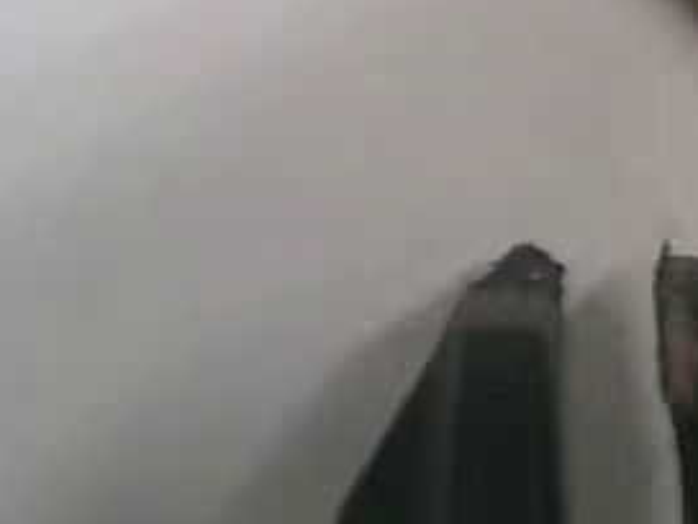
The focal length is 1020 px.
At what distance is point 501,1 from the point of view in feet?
0.41

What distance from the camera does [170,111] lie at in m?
0.11

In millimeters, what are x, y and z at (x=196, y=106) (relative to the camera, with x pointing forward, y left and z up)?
(114, 16, 17)

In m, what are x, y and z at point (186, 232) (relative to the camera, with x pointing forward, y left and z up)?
(0.109, 0.016, 0.003)

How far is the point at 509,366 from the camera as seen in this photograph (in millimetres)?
75

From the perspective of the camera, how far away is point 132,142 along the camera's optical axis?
0.368ft

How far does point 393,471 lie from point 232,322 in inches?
1.54

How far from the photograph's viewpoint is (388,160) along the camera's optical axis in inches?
4.51

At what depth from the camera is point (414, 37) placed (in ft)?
0.40

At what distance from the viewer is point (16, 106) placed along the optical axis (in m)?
0.11

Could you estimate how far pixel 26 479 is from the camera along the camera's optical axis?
98 millimetres

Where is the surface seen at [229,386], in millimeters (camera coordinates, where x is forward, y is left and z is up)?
(103, 11, -12)

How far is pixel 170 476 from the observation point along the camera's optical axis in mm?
99

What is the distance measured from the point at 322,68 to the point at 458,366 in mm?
53
